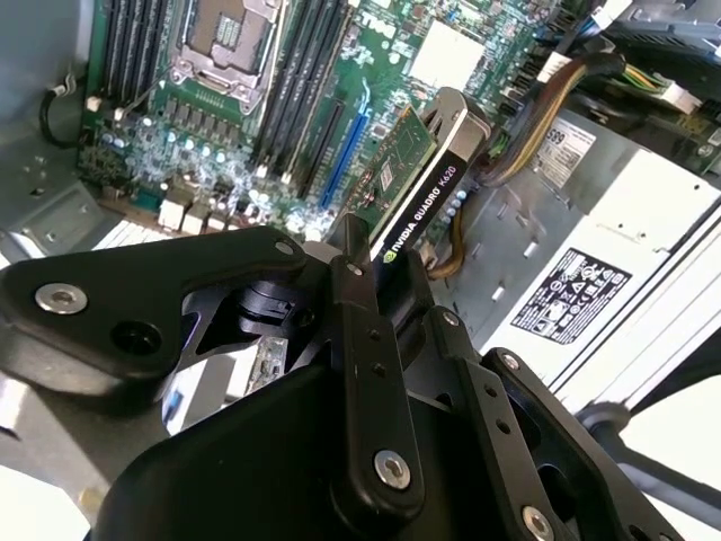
closer: the point at (80, 290) or the motherboard at pixel (203, 170): the point at (80, 290)
range to the power supply at pixel (586, 225): 261 mm
camera depth of the point at (692, 417): 742 mm
straight-line distance the point at (294, 161) to the motherboard at pixel (203, 170): 80 mm
the point at (651, 448) or the point at (294, 161) nearer camera: the point at (294, 161)
the point at (644, 212) range from camera: 257 mm
